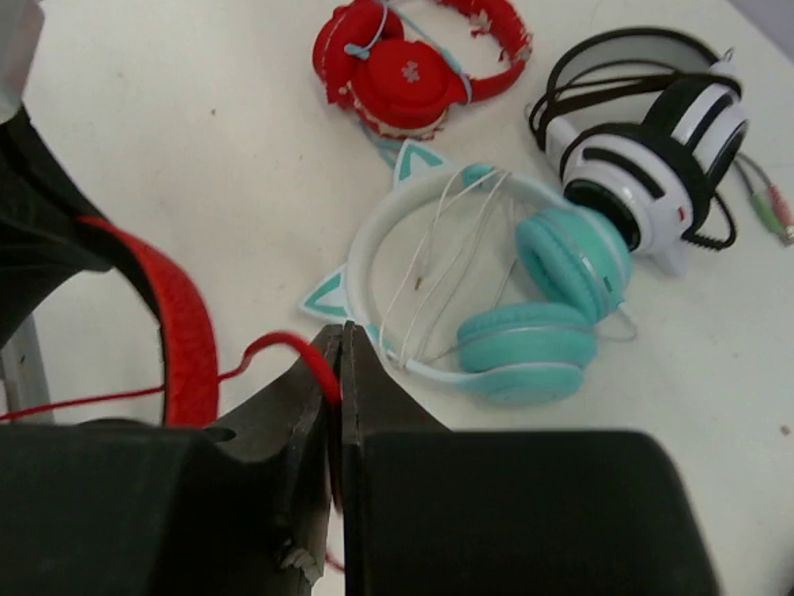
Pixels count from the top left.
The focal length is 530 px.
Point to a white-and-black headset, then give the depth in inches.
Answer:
<658, 147>, 13.4 in
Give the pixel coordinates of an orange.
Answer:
The camera can't see the orange from here.
